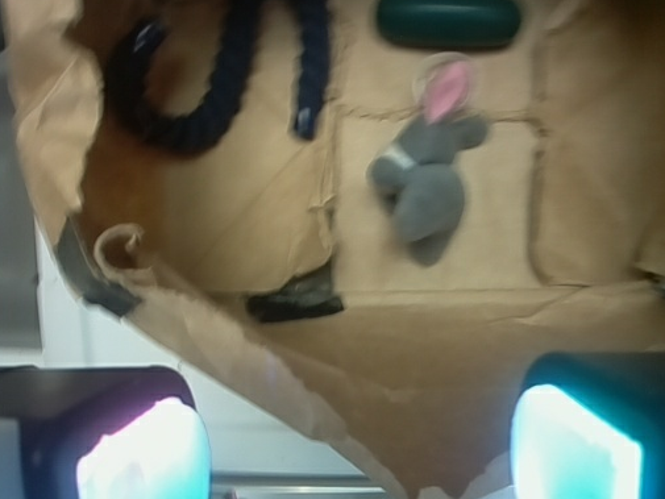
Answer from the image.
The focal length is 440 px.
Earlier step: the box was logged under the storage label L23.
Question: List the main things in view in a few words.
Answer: Cardboard box, dark rope, gray plush toy, green oblong object, gripper fingers

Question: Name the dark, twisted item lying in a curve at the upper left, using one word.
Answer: Rope

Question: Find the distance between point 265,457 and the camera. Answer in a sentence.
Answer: From the viewpoint of this photo, point 265,457 is 23.6 centimeters away.

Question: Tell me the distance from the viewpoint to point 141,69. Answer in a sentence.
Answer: The camera sees point 141,69 at a depth of 19.0 centimeters.

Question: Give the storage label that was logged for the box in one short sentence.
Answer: The box was logged under the storage label L23.

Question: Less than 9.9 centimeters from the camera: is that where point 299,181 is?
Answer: No

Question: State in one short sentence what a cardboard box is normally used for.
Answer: It is normally used for storing or shipping things.

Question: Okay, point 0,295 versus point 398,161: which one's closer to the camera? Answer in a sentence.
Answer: Of point 0,295 and point 398,161, the shallower in depth is point 398,161.

